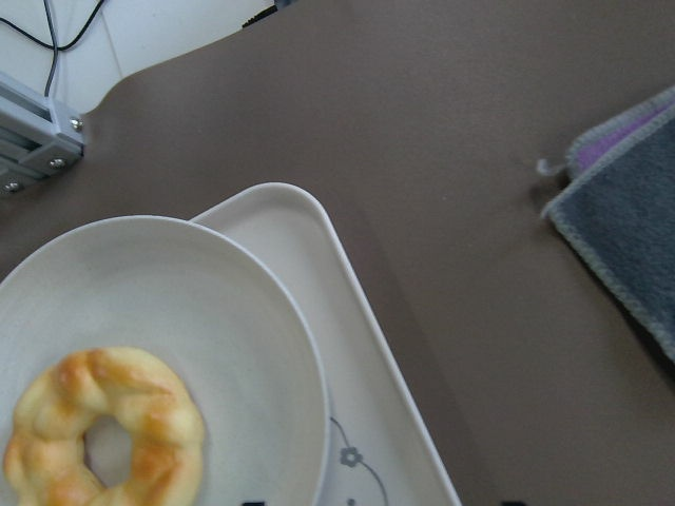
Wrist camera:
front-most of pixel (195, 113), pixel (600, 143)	pixel (600, 143)
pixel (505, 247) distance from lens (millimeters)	236
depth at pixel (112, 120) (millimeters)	303
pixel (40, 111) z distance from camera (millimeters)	278
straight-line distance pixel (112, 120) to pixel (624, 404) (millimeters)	318
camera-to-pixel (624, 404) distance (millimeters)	214
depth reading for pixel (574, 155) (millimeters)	222
